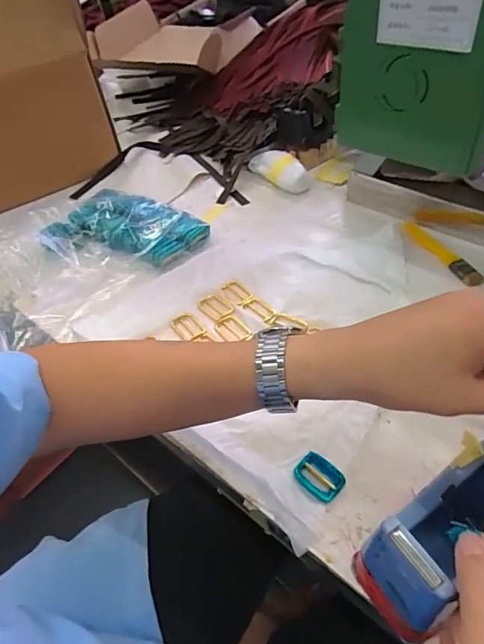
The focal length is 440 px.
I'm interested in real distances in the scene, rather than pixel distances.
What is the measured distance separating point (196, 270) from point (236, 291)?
6.0 centimetres

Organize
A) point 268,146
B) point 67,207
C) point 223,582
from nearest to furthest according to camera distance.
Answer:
point 223,582 → point 67,207 → point 268,146

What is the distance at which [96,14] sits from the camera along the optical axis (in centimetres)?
145.7

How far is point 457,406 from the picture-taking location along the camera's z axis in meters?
0.273

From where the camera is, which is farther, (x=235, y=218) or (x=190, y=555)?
(x=235, y=218)

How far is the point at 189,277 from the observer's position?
0.568 metres

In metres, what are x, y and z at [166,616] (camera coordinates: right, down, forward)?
(-0.094, 0.371, 0.533)

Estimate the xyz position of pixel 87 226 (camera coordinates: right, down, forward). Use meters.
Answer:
(-0.235, -0.143, 0.694)

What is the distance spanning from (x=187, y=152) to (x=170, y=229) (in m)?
0.317

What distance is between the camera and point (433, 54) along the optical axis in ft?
1.294

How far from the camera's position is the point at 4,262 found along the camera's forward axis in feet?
1.989

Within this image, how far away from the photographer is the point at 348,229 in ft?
2.202

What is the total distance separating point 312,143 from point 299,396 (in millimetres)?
596

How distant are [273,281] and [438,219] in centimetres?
27.6

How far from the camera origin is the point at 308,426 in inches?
17.11

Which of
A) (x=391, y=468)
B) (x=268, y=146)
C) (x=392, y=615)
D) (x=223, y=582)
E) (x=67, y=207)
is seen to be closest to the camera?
(x=392, y=615)

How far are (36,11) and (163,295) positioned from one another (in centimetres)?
51.2

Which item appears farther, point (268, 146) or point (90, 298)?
point (268, 146)

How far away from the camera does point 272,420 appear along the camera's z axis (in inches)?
17.39

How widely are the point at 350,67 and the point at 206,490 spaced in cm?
51.9

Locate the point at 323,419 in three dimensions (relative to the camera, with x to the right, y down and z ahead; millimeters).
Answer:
(82, 100, 438)

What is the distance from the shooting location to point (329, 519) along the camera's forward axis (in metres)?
0.374

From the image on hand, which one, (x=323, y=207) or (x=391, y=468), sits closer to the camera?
(x=391, y=468)
